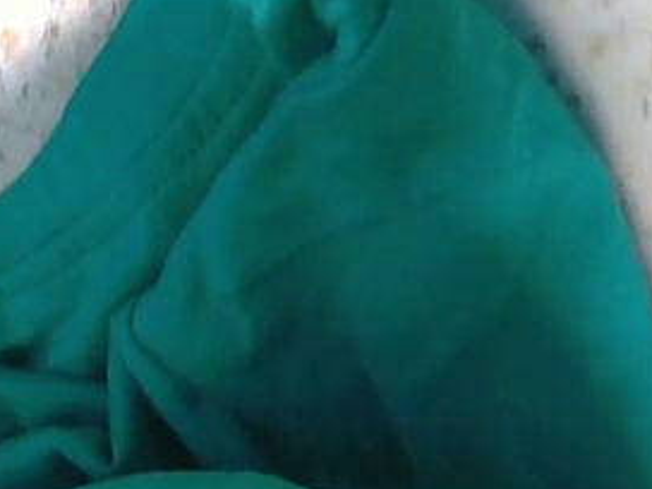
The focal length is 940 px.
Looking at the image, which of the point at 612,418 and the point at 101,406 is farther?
the point at 101,406

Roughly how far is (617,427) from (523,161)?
0.04 m

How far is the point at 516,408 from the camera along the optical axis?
12.8 cm

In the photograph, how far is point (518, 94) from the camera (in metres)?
0.11

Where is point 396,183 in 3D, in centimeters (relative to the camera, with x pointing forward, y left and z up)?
(12.0, -0.9, 0.8)

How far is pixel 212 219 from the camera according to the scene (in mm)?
134

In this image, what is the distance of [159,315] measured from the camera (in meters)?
0.15

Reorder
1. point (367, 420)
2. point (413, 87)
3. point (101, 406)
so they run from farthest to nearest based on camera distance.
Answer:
point (101, 406) → point (367, 420) → point (413, 87)

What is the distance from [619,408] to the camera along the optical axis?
124 millimetres

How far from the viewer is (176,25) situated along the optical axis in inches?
5.12

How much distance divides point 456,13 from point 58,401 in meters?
0.12

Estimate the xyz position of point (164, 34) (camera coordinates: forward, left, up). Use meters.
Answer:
(0.132, 0.023, 0.029)

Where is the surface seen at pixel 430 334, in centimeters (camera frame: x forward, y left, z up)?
(12.9, -1.4, -1.2)

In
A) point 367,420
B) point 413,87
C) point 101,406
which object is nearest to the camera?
point 413,87

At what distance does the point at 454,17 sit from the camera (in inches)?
4.29

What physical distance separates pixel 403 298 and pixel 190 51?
0.04m

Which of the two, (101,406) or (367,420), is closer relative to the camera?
(367,420)

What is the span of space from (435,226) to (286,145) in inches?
0.86

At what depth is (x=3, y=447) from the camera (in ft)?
0.65

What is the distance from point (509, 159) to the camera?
0.12m

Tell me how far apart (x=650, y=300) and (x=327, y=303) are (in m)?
0.04

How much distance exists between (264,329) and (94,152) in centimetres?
4.0
